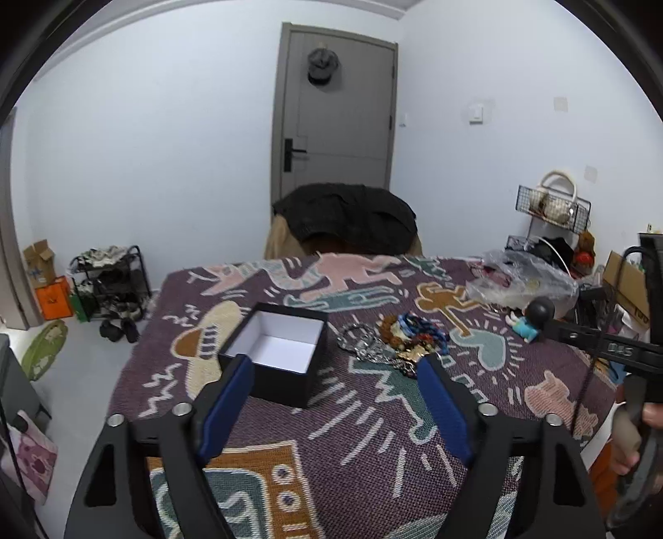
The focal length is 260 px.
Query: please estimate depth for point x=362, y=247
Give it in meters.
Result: 0.812 meters
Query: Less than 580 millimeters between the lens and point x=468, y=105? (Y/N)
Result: N
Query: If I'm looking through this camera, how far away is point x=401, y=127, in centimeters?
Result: 150.5 centimeters
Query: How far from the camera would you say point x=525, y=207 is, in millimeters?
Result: 683 millimeters
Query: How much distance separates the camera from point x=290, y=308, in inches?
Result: 13.4 inches
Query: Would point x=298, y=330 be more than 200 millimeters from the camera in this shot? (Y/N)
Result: Y
